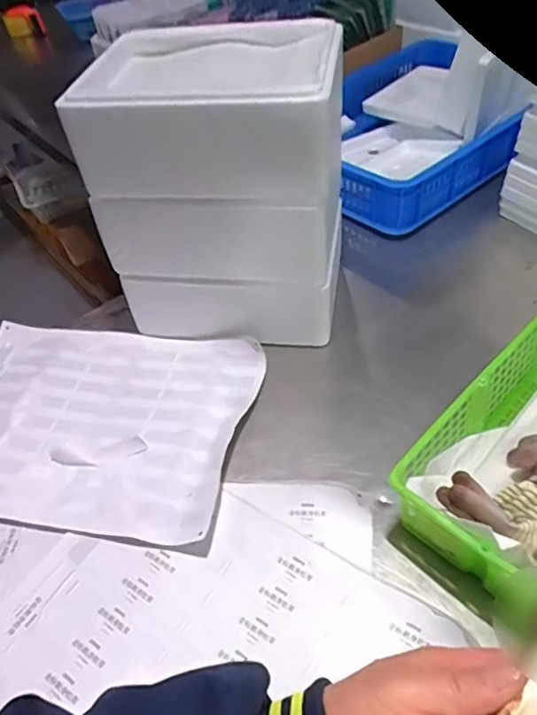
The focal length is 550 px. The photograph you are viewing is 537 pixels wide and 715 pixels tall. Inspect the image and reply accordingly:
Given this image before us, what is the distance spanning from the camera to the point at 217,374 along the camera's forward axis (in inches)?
31.37

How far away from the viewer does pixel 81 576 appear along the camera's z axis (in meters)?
0.605

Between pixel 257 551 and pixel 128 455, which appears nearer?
pixel 257 551

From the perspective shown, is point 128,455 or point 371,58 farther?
point 371,58

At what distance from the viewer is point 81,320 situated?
0.964 m

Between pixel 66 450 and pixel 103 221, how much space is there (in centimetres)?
30.7

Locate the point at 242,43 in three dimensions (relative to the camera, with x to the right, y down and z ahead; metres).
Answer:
(-0.037, -0.447, 0.781)

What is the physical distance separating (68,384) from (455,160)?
2.451 feet

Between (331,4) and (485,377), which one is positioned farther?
(331,4)

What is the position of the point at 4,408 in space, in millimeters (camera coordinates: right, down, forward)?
(-393, 76, 818)

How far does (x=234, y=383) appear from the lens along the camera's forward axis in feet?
2.549

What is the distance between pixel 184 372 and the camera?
82.0cm

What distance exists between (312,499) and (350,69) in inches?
40.46

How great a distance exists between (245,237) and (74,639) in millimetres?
518

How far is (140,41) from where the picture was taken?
72.3 cm

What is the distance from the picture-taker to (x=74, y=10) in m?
1.963

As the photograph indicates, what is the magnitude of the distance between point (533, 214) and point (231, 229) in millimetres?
529

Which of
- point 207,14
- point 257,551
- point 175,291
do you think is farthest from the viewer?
point 207,14

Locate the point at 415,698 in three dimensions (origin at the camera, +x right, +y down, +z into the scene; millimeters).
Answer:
(68, 159, 255)

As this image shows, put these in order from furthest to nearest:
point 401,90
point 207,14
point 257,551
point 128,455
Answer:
point 207,14, point 401,90, point 128,455, point 257,551

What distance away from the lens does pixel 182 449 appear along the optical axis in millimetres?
716

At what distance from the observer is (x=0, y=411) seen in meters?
0.810

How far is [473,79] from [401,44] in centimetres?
44.1
